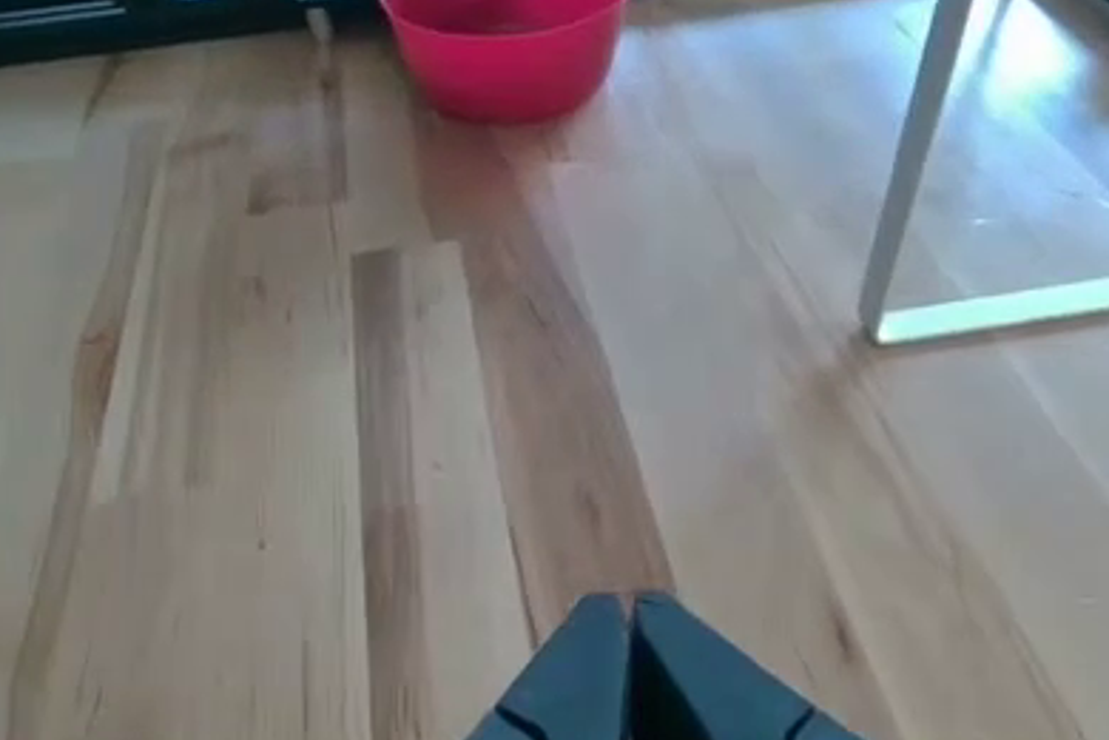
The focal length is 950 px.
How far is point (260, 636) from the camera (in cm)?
26.6
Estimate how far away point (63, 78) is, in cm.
50.1
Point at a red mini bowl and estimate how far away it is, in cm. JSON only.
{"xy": [533, 69], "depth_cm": 41.2}
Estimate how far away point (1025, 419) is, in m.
0.30
